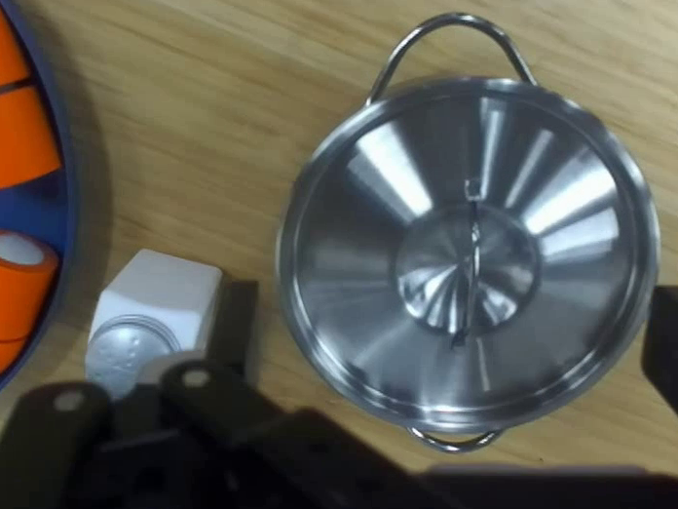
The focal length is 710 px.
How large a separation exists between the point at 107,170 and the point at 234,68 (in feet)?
0.210

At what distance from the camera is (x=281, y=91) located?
0.867 feet

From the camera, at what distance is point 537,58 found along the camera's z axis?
25.9cm

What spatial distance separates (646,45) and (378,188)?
0.389 ft

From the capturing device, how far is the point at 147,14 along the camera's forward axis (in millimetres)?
254

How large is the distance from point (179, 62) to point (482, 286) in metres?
0.136

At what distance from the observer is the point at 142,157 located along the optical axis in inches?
10.77

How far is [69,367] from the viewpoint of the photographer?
1.008 feet

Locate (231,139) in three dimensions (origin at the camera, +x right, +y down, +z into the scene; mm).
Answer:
(-41, -44, 271)

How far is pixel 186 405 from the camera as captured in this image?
0.109m

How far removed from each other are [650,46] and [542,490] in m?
0.213

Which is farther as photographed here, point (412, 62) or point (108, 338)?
point (412, 62)

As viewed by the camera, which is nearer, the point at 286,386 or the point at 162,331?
the point at 162,331

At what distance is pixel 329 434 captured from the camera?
0.312ft

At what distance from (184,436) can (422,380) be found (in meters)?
0.146

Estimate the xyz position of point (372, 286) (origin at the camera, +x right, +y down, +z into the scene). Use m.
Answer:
(0.011, 0.010, 0.232)

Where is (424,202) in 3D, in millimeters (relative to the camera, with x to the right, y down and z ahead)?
(26, -16, 221)

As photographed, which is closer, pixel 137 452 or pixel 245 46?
pixel 137 452

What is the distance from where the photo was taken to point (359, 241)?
22.7 centimetres

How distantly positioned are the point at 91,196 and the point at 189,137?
47mm

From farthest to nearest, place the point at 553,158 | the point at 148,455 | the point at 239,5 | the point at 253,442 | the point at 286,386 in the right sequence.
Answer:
the point at 286,386, the point at 239,5, the point at 553,158, the point at 148,455, the point at 253,442

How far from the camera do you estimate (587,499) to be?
0.304ft

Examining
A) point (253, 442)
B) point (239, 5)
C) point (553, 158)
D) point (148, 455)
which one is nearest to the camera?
point (253, 442)
